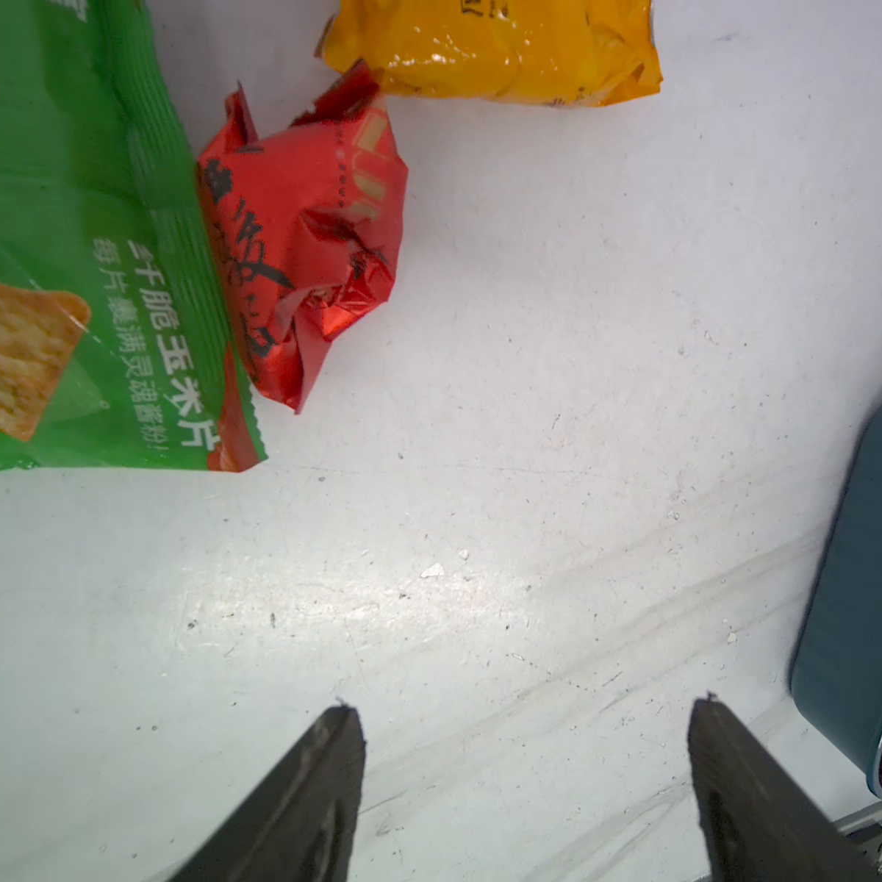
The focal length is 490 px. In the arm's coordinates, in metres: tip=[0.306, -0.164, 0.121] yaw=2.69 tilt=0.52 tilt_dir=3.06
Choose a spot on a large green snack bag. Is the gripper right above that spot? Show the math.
Large green snack bag: pixel (4, 314)
Spot straight below the gripper: (371, 515)
Error right in the image ≈ -0.074 m
Error up in the image ≈ 0.071 m
Image right, in the arm's axes = (cos(yaw), sin(yaw)) = (cos(2.69), sin(2.69)) = (-0.900, 0.436)
Image up, in the arm's axes = (-sin(yaw), cos(yaw)) = (-0.436, -0.900)
Move = error right · image right + error up · image up = -0.074 · (-0.900, 0.436) + 0.071 · (-0.436, -0.900) = (0.036, -0.096) m
Goal = tip + move = (0.306, -0.164) + (0.036, -0.096) = (0.342, -0.260) m
Length of the move = √(0.036² + (-0.096)²) = 0.103 m
Lined up (within 0.02 m)? 0.103 ≥ 0.02, so no
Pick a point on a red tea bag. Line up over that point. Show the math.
Red tea bag: pixel (303, 194)
Spot straight below the gripper: (371, 515)
Error right in the image ≈ -0.018 m
Error up in the image ≈ 0.094 m
Image right, in the arm's axes = (cos(yaw), sin(yaw)) = (cos(2.69), sin(2.69)) = (-0.900, 0.436)
Image up, in the arm's axes = (-sin(yaw), cos(yaw)) = (-0.436, -0.900)
Move = error right · image right + error up · image up = -0.018 · (-0.900, 0.436) + 0.094 · (-0.436, -0.900) = (-0.025, -0.092) m
Goal = tip + move = (0.306, -0.164) + (-0.025, -0.092) = (0.281, -0.256) m
Length of the move = √((-0.025)² + (-0.092)²) = 0.095 m
Already lined up (within 0.02 m)? 0.095 ≥ 0.02, so no
